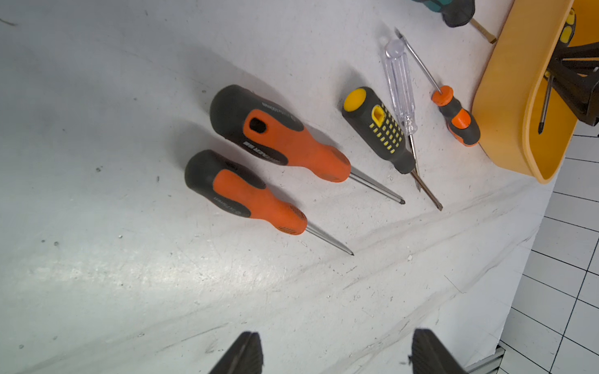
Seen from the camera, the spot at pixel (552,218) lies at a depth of 590 millimetres.
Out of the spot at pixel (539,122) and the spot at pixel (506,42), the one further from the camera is the spot at pixel (539,122).
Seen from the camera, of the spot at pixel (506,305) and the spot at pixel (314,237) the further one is the spot at pixel (506,305).
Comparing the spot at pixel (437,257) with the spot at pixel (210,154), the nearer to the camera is the spot at pixel (210,154).
